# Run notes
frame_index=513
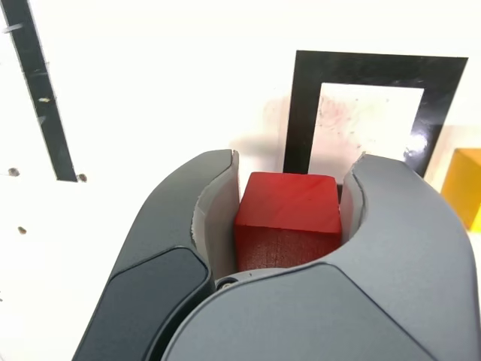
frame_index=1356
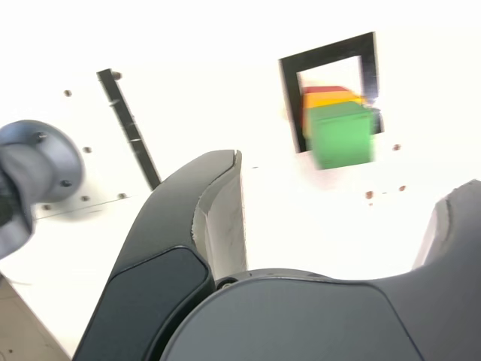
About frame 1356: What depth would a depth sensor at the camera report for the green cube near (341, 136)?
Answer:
The green cube near (341, 136) lies at roughly 8.2 in from the camera.
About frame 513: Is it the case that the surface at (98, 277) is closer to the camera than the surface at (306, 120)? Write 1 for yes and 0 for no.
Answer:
0
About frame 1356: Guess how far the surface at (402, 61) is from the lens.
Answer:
By my estimate, the surface at (402, 61) is 11.7 in from the camera.
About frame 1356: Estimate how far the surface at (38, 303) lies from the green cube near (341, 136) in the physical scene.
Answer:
The estimated distance from the surface at (38, 303) to the green cube near (341, 136) is 21.0 in.
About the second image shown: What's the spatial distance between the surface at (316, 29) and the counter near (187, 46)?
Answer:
The real-world distance between the surface at (316, 29) and the counter near (187, 46) is approximately 5.1 in.
